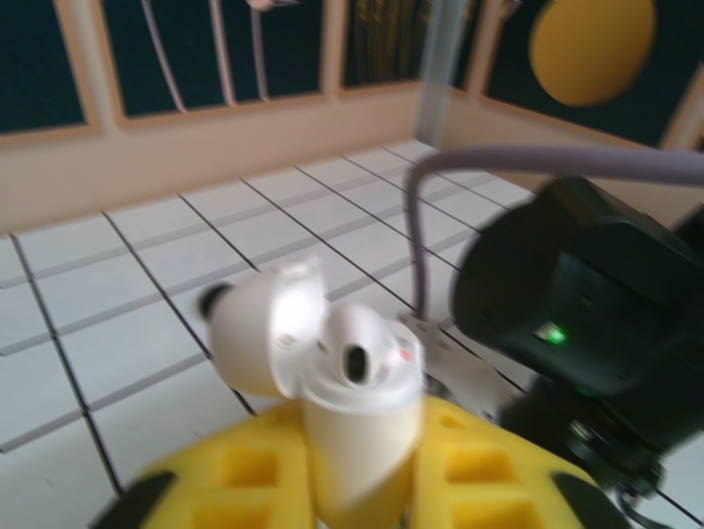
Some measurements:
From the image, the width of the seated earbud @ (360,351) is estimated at 0.5 inches.
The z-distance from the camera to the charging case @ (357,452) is 2.7 inches.
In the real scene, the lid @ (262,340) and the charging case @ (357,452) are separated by 0.9 inches, point to point.
